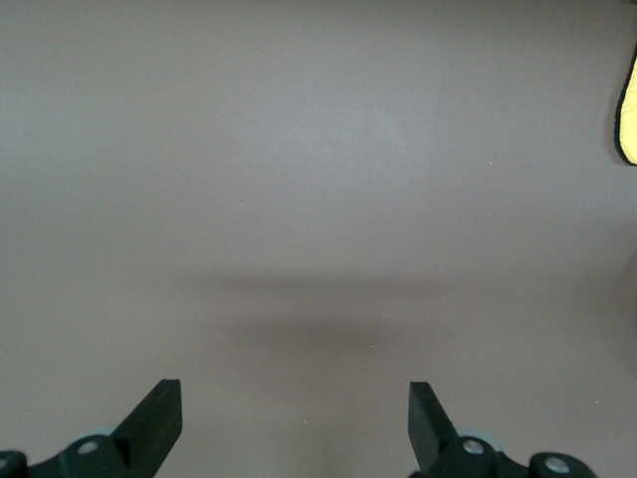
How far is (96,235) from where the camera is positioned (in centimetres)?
58.9

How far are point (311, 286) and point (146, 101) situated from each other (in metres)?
0.365

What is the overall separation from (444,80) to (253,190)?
317 millimetres

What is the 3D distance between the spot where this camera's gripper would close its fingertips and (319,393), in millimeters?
479

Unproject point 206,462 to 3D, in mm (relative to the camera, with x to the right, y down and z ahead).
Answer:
(-189, 361, 630)

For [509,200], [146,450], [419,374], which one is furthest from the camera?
[419,374]

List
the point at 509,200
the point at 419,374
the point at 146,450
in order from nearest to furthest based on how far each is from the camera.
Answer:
the point at 146,450 → the point at 509,200 → the point at 419,374

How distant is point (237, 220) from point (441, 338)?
0.360 metres

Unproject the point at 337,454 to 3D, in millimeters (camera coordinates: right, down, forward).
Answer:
(26, 342, 621)

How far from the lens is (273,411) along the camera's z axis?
615 mm

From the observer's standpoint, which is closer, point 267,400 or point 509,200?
point 509,200

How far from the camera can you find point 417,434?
0.477ft

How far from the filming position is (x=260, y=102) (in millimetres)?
556

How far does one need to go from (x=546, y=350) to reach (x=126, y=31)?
785mm

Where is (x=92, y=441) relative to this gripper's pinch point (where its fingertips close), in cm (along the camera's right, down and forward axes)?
(-5.3, -0.7, -5.8)

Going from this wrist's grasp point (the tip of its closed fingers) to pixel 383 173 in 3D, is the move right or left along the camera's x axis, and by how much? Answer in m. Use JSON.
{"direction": "right", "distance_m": 0.101}

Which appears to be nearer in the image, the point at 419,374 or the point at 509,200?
the point at 509,200

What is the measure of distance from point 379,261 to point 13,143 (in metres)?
0.577

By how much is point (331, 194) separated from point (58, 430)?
0.591 metres

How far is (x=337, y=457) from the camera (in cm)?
62.2

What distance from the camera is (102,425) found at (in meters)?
0.626

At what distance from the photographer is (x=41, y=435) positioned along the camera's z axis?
631 millimetres

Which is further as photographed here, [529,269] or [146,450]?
[529,269]

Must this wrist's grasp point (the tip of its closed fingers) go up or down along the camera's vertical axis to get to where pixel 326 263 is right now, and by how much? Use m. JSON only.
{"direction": "up", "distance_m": 0.032}

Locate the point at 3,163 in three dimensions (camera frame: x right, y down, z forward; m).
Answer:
(-0.481, -0.120, 0.578)

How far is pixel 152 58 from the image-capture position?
21.75 inches

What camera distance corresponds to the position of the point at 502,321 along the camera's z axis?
1.929 ft
